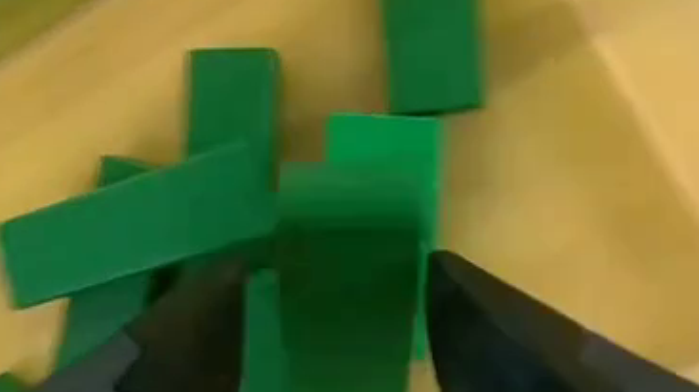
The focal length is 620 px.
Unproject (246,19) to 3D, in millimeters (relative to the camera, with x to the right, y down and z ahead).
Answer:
(-30, -51, 174)

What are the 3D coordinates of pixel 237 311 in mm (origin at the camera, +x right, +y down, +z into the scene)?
(-16, 16, 87)

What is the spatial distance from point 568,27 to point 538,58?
0.011 m

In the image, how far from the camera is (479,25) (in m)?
0.156

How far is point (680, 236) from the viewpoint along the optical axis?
0.164m

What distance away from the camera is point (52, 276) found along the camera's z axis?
0.501 feet

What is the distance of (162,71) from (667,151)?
0.452 ft

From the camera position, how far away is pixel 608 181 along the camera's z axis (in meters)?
0.165

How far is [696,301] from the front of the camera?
16.4cm

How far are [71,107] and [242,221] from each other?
0.077 meters

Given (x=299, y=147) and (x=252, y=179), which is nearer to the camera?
(x=252, y=179)

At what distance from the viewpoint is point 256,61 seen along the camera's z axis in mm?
160

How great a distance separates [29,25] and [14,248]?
69 mm

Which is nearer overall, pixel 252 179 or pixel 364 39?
pixel 252 179

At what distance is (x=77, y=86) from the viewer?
7.10 inches

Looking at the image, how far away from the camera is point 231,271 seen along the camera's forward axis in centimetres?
9.4

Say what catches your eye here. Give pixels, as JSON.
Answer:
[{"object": "green block", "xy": [359, 208]}]
